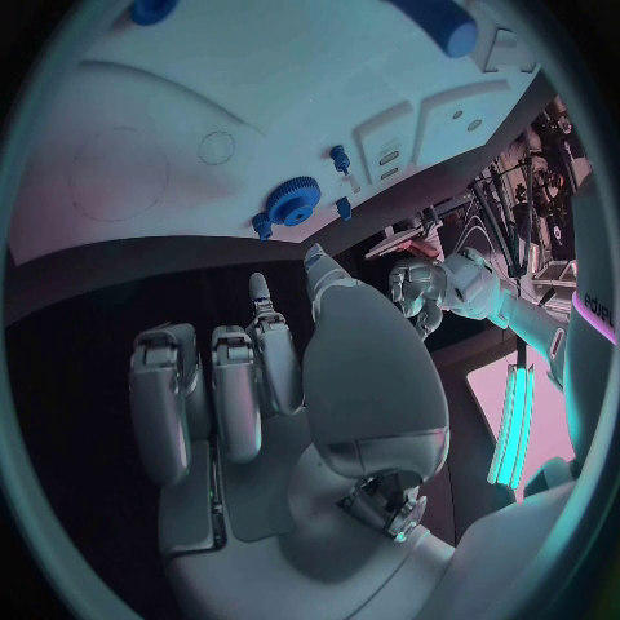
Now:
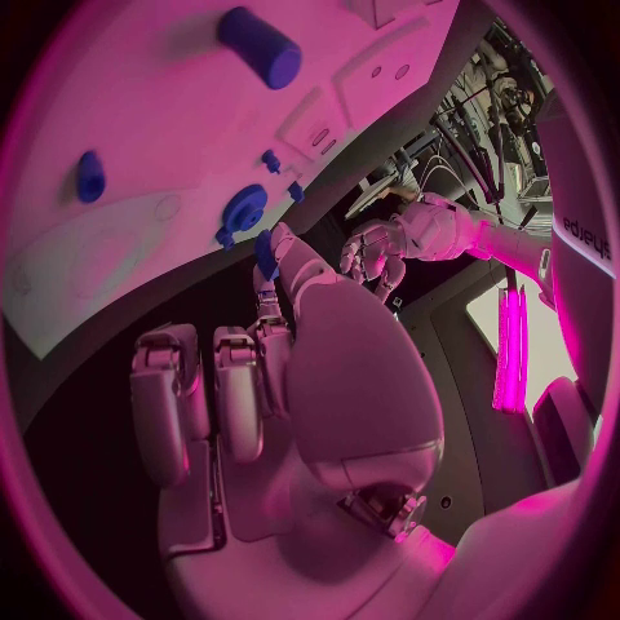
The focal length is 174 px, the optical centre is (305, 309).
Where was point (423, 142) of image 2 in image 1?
[451, 205]
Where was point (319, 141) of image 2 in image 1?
[386, 162]
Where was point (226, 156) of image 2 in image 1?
[302, 124]
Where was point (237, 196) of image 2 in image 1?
[290, 183]
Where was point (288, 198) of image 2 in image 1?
[334, 212]
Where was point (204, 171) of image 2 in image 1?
[275, 125]
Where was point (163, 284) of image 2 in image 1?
[178, 252]
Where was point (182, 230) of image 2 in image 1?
[221, 191]
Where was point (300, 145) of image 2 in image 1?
[370, 156]
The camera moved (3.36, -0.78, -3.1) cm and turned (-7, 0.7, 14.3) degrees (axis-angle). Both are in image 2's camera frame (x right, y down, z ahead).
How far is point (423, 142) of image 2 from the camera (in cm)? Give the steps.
Same point in image 1: (451, 205)
Lens distortion: too large to triangulate
Depth ≈ 86.2 cm
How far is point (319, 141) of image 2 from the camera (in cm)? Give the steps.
Same point in image 1: (386, 162)
Lens distortion: too large to triangulate
Depth ≈ 16.7 cm
